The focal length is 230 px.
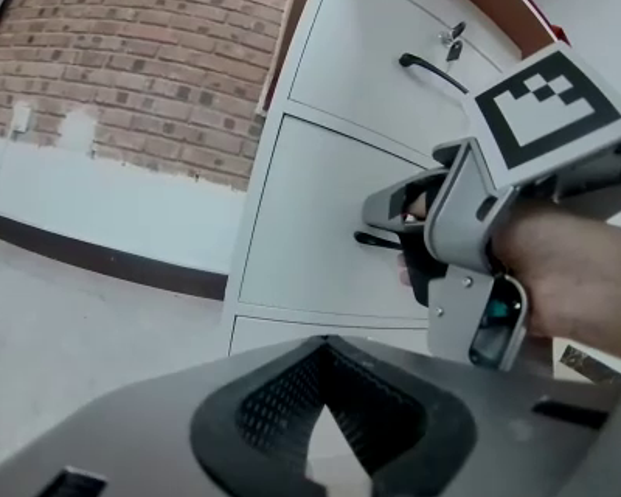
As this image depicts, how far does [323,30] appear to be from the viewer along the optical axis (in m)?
0.161

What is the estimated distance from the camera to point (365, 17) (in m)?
0.164

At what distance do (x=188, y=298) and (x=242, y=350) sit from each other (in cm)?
55.9

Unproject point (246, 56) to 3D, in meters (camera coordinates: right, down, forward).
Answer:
(-0.213, -0.611, 0.595)

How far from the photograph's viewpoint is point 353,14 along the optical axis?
161mm

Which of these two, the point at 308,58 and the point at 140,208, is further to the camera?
the point at 140,208

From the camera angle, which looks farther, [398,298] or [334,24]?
[398,298]

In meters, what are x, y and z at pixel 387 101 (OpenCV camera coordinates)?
(0.075, -0.141, 0.194)

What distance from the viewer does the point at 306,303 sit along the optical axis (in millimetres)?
230

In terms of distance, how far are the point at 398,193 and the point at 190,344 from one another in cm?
60.8

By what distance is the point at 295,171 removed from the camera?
0.637ft

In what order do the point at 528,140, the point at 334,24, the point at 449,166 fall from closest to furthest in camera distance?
the point at 528,140 → the point at 449,166 → the point at 334,24

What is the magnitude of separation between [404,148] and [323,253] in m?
0.133

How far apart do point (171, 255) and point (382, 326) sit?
0.678 meters

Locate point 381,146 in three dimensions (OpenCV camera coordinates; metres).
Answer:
(0.068, -0.096, 0.205)

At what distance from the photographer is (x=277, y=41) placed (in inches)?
23.63

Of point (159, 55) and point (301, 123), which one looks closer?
point (301, 123)

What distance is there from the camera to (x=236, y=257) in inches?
7.98

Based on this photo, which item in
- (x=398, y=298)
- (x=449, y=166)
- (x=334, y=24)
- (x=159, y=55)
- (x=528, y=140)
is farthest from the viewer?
(x=159, y=55)

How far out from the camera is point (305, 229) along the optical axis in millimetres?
209

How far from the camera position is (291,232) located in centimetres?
20.7

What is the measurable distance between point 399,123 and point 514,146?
157 mm

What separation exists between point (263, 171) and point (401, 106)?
15.2 cm
